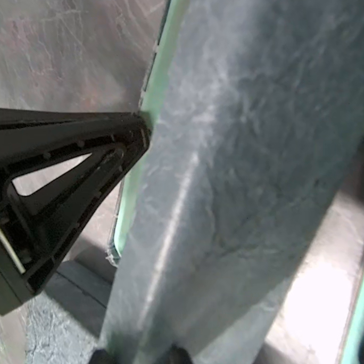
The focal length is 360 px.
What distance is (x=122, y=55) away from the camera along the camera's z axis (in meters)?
0.168

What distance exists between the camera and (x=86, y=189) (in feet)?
0.495

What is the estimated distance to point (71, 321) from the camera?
17.6 cm

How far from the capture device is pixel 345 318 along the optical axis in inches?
5.78

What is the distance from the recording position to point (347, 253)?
0.464 ft

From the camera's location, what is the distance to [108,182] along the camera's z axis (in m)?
0.155

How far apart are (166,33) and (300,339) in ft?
0.425

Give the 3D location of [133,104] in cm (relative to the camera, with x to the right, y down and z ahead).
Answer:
(-2.4, -3.5, 17.1)

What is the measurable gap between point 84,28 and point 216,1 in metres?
0.141

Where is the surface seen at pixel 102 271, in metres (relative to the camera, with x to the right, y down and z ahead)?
(-0.047, 0.048, 0.204)

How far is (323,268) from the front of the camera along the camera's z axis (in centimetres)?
14.6

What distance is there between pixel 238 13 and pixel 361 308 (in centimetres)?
10.8

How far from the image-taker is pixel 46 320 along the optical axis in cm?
18.6

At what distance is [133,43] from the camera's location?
0.164m

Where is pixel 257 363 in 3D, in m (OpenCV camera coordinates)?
(0.031, 0.074, 0.167)
